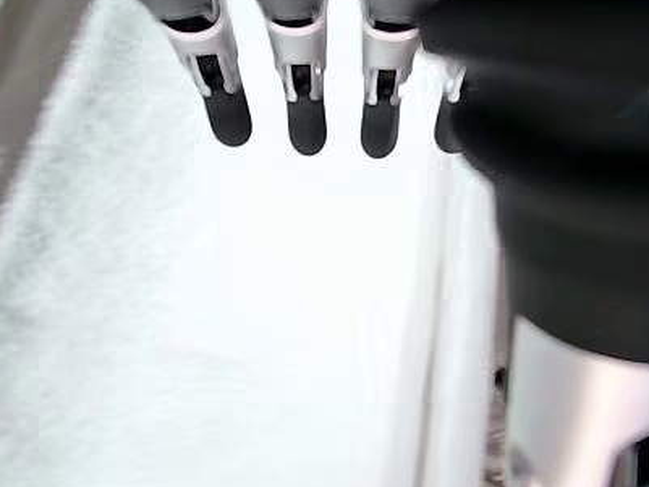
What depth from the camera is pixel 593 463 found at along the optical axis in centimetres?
9.7

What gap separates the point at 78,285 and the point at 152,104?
16.7cm

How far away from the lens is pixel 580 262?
0.070 metres

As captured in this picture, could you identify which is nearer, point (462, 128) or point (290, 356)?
point (462, 128)

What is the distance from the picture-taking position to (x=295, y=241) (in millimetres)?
412

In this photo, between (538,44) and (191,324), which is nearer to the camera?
(538,44)

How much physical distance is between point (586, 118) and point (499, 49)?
1.4 cm

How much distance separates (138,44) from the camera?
1.549 ft

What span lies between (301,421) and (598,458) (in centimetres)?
27.5

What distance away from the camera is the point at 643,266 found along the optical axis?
65 millimetres

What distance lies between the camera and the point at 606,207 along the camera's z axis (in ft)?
0.201

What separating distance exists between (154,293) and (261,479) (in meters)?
0.152

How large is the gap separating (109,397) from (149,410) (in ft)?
0.090

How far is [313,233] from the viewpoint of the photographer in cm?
41.9

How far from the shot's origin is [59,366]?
343mm

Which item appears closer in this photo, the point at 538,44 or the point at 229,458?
the point at 538,44

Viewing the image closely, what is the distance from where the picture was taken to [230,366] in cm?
35.8

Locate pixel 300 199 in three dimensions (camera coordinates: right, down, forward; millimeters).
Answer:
(-20, -36, 432)

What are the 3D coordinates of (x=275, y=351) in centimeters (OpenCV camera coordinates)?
(-3.6, 8.0, 36.8)

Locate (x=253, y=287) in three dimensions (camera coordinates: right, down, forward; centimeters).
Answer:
(-5.4, 3.4, 38.8)

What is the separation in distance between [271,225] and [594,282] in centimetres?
35.4
